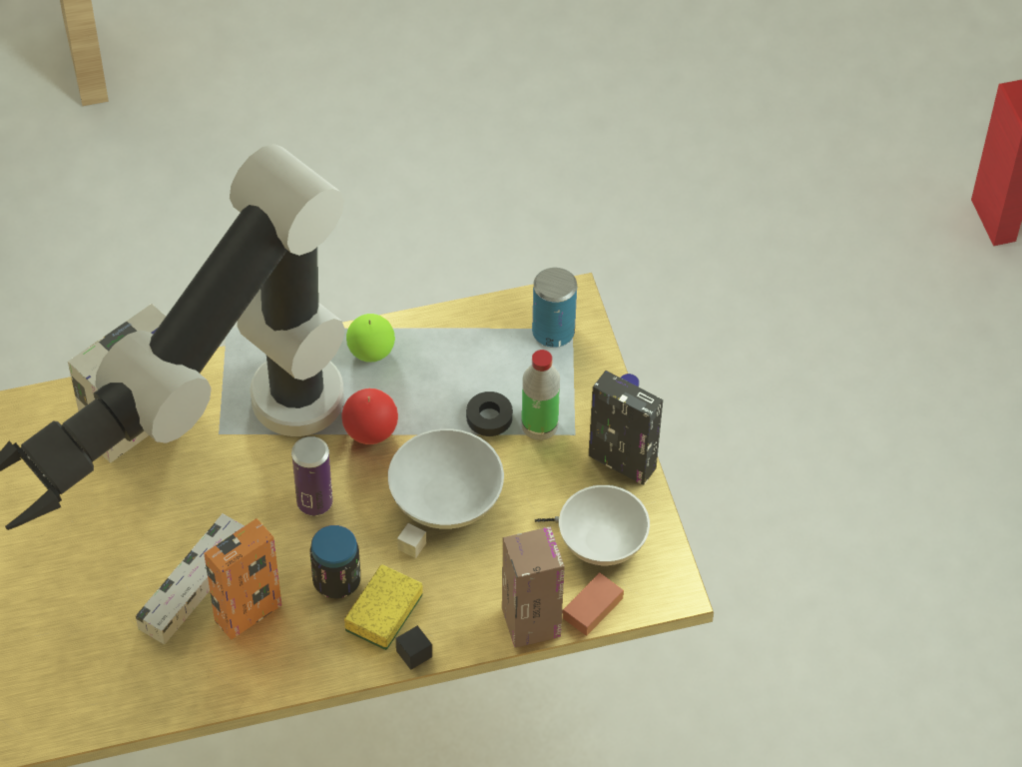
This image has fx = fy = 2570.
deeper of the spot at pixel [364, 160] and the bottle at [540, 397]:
the spot at pixel [364, 160]
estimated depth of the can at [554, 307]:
3.9 meters
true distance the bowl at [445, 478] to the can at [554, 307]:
0.3 meters
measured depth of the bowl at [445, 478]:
3.8 meters
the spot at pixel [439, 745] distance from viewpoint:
4.2 meters
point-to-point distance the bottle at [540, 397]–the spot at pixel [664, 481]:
0.2 meters
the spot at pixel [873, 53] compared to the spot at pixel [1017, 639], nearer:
the spot at pixel [1017, 639]
